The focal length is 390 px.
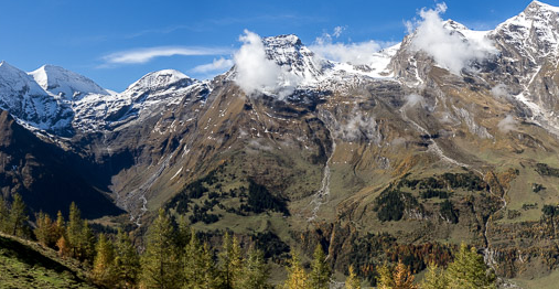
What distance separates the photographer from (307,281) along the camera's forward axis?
5302cm

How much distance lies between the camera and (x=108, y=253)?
70660 mm

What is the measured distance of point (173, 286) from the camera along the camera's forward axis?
59.4m

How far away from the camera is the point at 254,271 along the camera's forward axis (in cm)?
4986

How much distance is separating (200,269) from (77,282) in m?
14.8

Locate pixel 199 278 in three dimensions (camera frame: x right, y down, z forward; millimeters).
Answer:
(-11048, 19094, 56252)

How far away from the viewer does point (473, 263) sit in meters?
44.5

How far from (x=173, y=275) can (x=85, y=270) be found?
19.4m

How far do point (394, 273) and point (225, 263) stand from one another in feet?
79.5

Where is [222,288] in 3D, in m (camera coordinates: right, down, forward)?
(-7.98, 20.90, 56.89)

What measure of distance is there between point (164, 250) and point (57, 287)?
1516 cm

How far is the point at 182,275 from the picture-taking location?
60.1m

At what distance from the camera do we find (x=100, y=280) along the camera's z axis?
6168 centimetres

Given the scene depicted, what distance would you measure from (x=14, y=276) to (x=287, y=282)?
1217 inches

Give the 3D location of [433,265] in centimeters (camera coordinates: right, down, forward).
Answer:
(2007, 1573, 4806)

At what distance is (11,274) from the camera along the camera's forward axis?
4467cm

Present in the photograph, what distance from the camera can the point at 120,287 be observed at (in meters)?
66.8

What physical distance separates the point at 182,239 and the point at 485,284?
51.0 m
